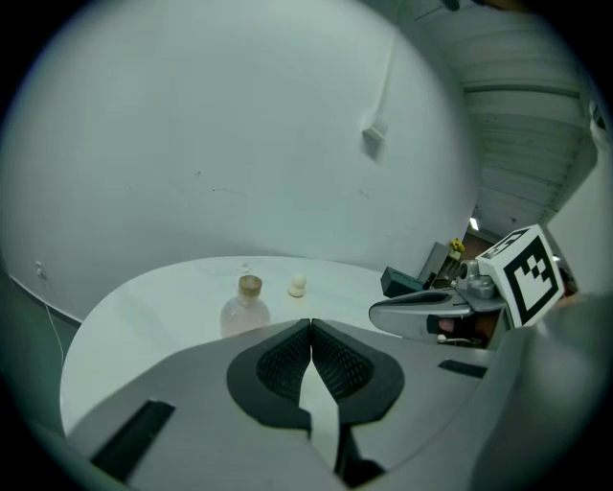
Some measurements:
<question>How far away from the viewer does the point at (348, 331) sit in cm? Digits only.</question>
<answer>8.5</answer>
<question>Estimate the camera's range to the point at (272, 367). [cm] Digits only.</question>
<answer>6.2</answer>
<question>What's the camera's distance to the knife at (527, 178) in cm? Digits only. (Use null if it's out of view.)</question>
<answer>null</answer>
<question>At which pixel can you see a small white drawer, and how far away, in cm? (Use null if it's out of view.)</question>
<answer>null</answer>
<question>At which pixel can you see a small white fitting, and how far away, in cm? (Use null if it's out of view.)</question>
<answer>(374, 136), 44.6 centimetres</answer>
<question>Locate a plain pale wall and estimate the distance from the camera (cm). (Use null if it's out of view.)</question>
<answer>(240, 134), 33.7 centimetres</answer>
